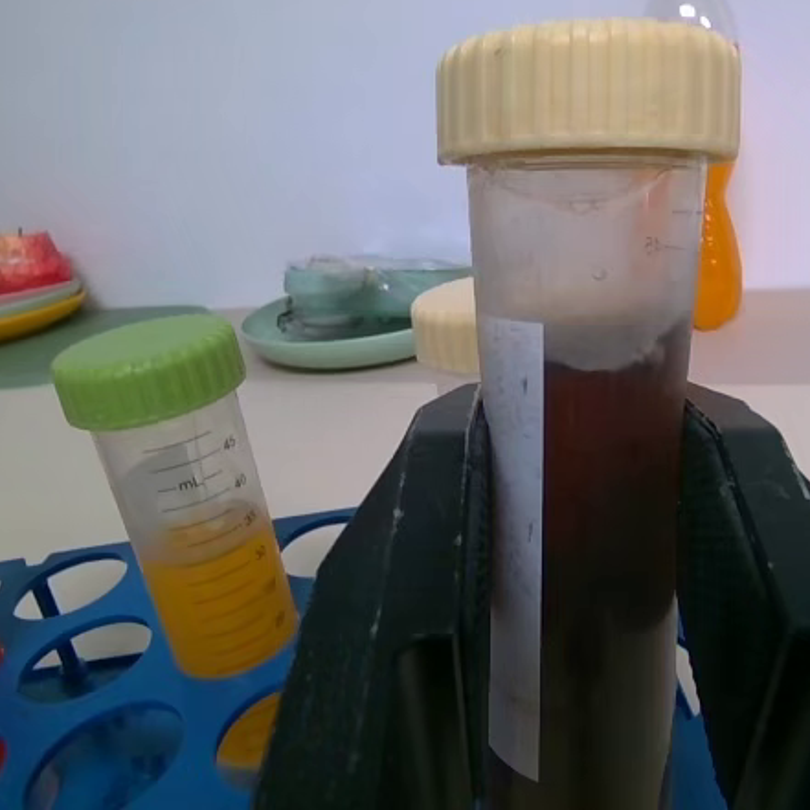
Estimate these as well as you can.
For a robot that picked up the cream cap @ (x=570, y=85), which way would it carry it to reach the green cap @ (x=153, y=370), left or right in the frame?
Left.
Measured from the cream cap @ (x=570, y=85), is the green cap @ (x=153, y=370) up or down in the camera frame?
Down.
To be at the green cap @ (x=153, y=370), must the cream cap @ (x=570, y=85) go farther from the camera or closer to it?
Farther.
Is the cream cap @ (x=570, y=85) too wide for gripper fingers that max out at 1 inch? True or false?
False.
